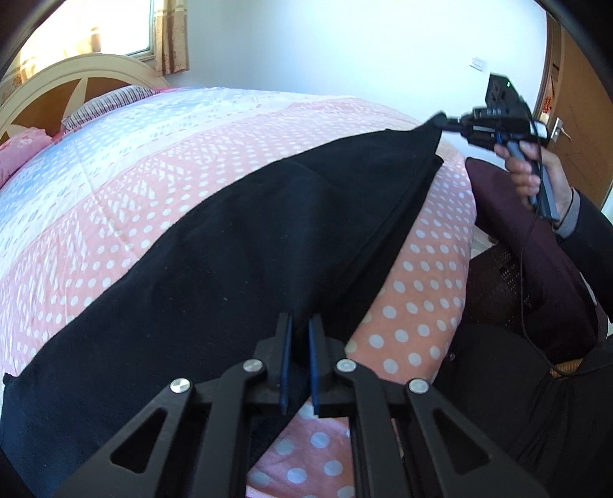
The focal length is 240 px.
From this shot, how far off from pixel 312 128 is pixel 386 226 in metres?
0.257

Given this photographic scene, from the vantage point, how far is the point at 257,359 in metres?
0.080

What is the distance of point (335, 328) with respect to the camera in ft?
0.453

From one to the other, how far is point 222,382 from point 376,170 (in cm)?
24.8

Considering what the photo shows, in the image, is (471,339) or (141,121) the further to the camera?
(141,121)

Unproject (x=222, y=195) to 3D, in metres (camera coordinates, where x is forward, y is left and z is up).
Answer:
(0.192, 0.067, 0.057)

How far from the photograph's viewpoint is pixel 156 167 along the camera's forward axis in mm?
267

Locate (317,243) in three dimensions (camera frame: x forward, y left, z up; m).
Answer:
(0.160, -0.012, 0.012)

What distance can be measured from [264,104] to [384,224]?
53.8cm

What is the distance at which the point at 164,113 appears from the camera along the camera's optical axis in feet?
1.676

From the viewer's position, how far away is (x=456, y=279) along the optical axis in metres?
0.188

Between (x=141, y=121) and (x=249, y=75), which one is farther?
(x=249, y=75)

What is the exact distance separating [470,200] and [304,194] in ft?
0.949

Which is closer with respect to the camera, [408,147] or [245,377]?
[245,377]

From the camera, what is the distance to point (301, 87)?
1340mm

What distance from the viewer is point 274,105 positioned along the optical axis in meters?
0.506

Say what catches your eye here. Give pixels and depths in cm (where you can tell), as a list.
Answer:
- dark red cushion [528,267]
- cream headboard [65,77]
- pink dotted bedspread [127,184]: 24.2 cm
- wooden door [575,96]

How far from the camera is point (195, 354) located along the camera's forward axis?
114 millimetres
